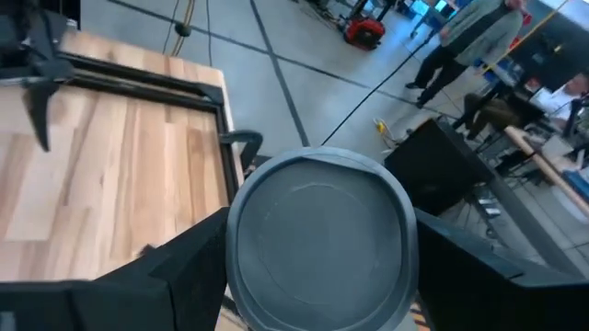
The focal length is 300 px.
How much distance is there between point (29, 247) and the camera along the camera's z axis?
0.370 meters

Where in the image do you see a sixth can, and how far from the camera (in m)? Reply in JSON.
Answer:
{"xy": [317, 241], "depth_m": 0.103}

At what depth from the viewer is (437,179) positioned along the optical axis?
215.2 cm

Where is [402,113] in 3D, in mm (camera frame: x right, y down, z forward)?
(1334, -669, 3660)

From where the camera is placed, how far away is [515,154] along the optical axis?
2390 mm

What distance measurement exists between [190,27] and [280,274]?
4.544ft

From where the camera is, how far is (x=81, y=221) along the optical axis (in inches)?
16.40

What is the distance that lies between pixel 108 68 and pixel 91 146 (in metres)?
0.205

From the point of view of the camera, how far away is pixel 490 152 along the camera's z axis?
2477mm

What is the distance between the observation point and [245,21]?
10.620ft

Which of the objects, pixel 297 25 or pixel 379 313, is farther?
pixel 297 25

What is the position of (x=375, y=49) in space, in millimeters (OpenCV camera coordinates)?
(1353, -1954, 4903)

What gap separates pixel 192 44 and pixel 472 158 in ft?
7.526

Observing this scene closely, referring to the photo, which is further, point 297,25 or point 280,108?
point 297,25

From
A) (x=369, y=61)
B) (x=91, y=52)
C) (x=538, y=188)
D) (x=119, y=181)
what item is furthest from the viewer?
(x=369, y=61)

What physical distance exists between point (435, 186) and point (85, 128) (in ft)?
7.123

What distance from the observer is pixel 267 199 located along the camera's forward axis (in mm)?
102

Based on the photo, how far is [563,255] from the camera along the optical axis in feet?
7.367
